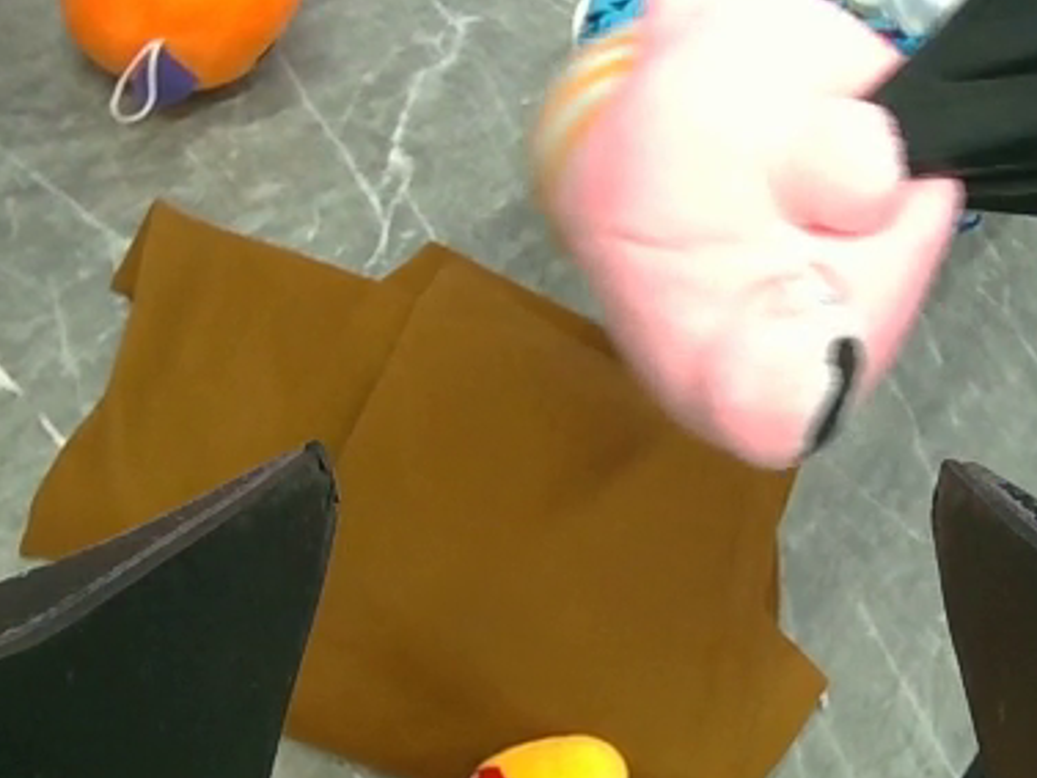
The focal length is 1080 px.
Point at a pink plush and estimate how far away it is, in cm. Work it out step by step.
Location: (735, 202)
Edges: (609, 328), (864, 101)
Size in the image = sqrt((864 - 609)^2 + (328 - 101)^2) = 341 px
Physical size: about 7.7 cm
Depth = focal length * physical size / size in the image = 1080 * 7.7 / 341 = 24.4 cm
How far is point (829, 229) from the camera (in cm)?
23.9
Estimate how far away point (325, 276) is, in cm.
45.2
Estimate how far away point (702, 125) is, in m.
0.24
